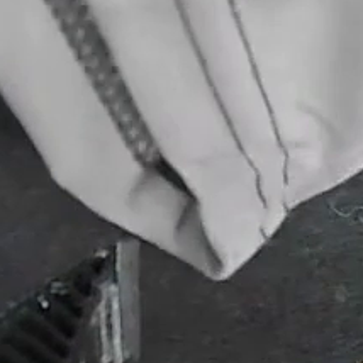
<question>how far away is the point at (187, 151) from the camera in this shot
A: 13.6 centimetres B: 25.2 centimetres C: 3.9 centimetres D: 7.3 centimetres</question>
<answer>A</answer>
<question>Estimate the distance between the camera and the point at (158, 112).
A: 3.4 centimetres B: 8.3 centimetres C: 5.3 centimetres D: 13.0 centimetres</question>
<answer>D</answer>
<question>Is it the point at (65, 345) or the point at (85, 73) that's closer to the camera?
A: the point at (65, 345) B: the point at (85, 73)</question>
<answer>A</answer>
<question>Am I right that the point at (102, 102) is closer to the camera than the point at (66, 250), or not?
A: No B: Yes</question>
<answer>B</answer>
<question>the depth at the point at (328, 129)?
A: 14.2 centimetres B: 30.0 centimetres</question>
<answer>A</answer>
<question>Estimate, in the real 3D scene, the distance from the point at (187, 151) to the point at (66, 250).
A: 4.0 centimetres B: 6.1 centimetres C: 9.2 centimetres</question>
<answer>A</answer>
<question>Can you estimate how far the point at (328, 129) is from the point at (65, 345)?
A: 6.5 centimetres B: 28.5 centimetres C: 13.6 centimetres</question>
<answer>A</answer>
